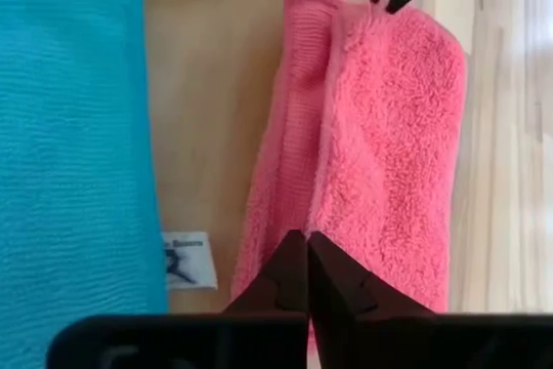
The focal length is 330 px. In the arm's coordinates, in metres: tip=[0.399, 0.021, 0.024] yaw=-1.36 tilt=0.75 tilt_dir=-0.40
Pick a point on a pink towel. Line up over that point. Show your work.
Pink towel: pixel (353, 180)
Where the gripper would land: (275, 246)
Gap right in the image ≈ 0.022 m
Gap up in the image ≈ 0.024 m
Image right, in the arm's axes = (cos(yaw), sin(yaw)) = (cos(-1.36), sin(-1.36)) = (0.209, -0.978)
Image up, in the arm's axes = (-sin(yaw), cos(yaw)) = (0.978, 0.209)
Move = gap right · image right + gap up · image up = 0.022 · (0.209, -0.978) + 0.024 · (0.978, 0.209) = (0.028, -0.016) m
New position = tip + move = (0.399, 0.021) + (0.028, -0.016) = (0.427, 0.005) m
Distance to move = √(0.028² + (-0.016)²) = 0.032 m
Lined up to begin with (within 0.02 m)? 0.032 ≥ 0.02, so no
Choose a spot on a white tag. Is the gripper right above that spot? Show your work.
White tag: pixel (189, 260)
Where the gripper would land: (275, 246)
Gap right in the image ≈ -0.032 m
Gap up in the image ≈ -0.006 m
Image right, in the arm's axes = (cos(yaw), sin(yaw)) = (cos(-1.36), sin(-1.36)) = (0.209, -0.978)
Image up, in the arm's axes = (-sin(yaw), cos(yaw)) = (0.978, 0.209)
Move = gap right · image right + gap up · image up = -0.032 · (0.209, -0.978) + (-0.006) · (0.978, 0.209) = (-0.013, 0.030) m
New position = tip + move = (0.399, 0.021) + (-0.013, 0.030) = (0.386, 0.051) m
Distance to move = √((-0.013)² + 0.030²) = 0.033 m
Lined up (within 0.02 m)? 0.033 ≥ 0.02, so no
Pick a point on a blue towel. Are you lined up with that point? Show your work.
Blue towel: pixel (59, 261)
Where the gripper would land: (275, 246)
Gap right in the image ≈ -0.071 m
Gap up in the image ≈ -0.007 m
Image right, in the arm's axes = (cos(yaw), sin(yaw)) = (cos(-1.36), sin(-1.36)) = (0.209, -0.978)
Image up, in the arm's axes = (-sin(yaw), cos(yaw)) = (0.978, 0.209)
Move = gap right · image right + gap up · image up = -0.071 · (0.209, -0.978) + (-0.007) · (0.978, 0.209) = (-0.022, 0.068) m
New position = tip + move = (0.399, 0.021) + (-0.022, 0.068) = (0.377, 0.089) m
Distance to move = √((-0.022)² + 0.068²) = 0.071 m
Lined up (within 0.02 m)? 0.071 ≥ 0.02, so no
